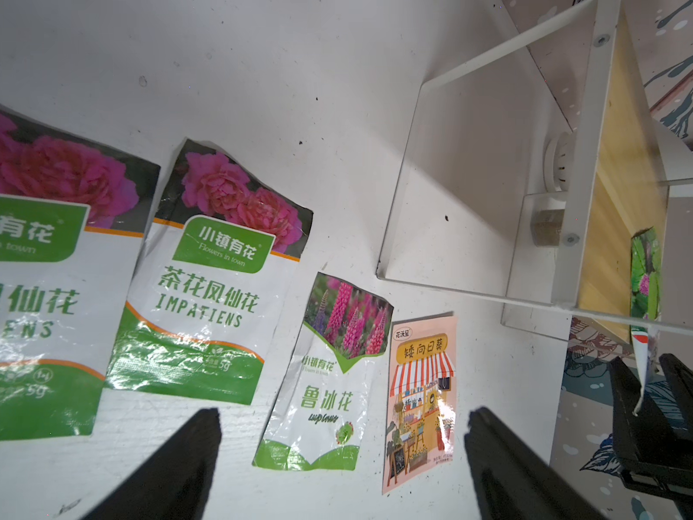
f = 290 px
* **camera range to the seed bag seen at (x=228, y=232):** 19.8 centimeters
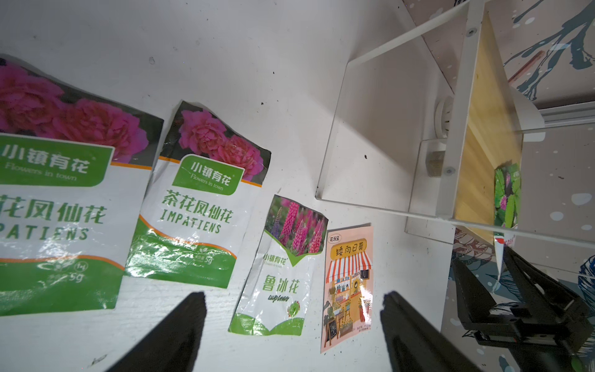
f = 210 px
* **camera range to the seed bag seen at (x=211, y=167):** 20.2 centimeters
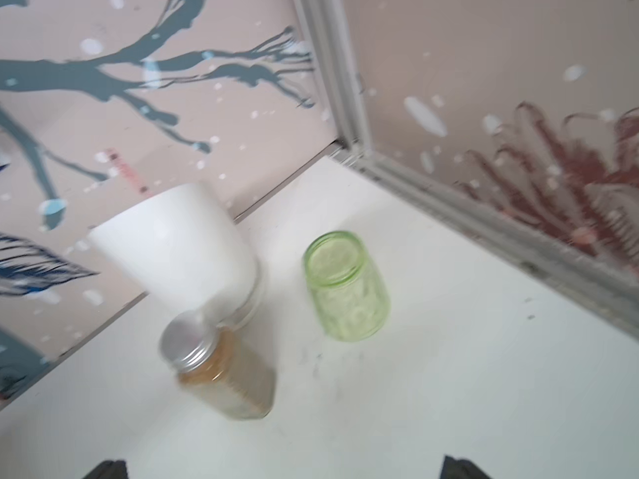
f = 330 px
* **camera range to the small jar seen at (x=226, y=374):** 25.4 centimeters
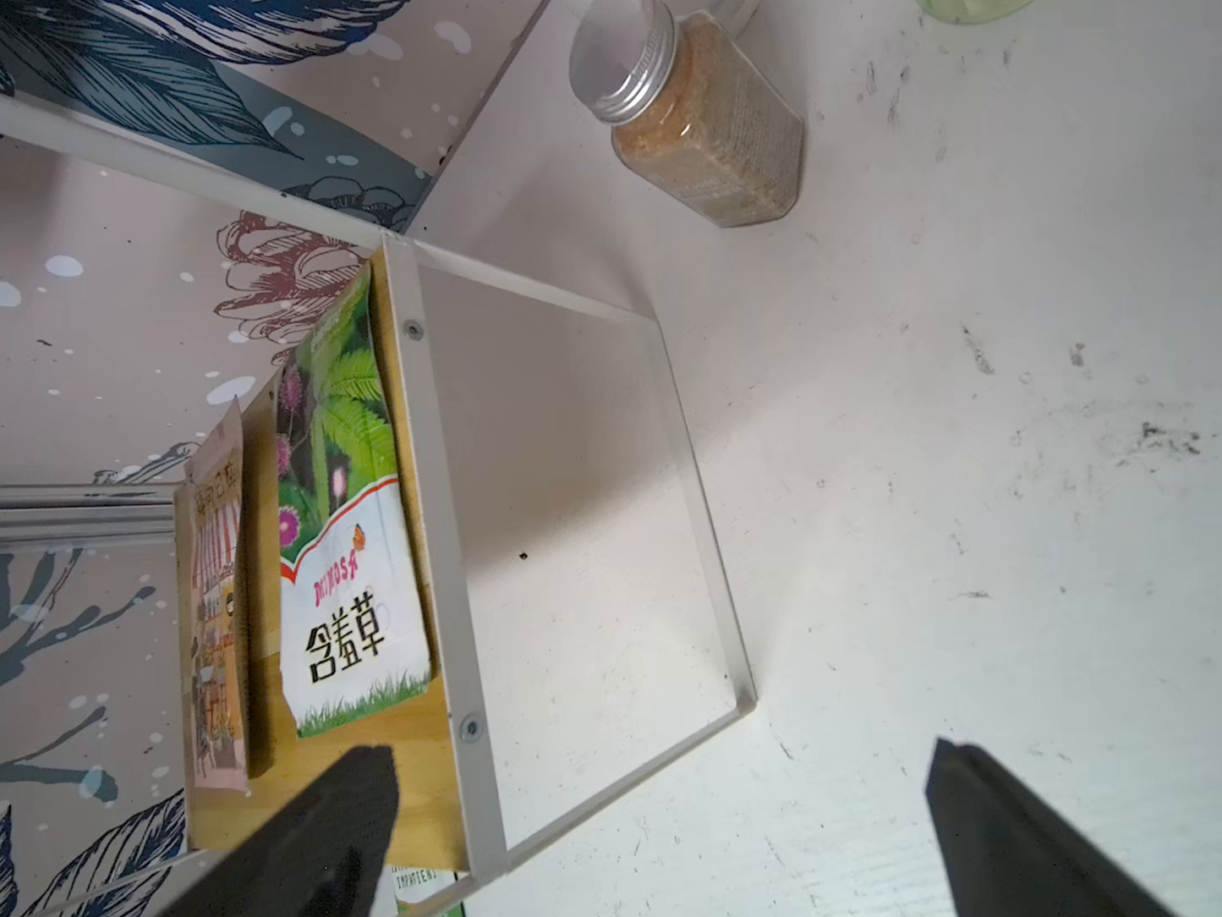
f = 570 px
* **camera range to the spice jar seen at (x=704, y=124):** 22.1 centimeters
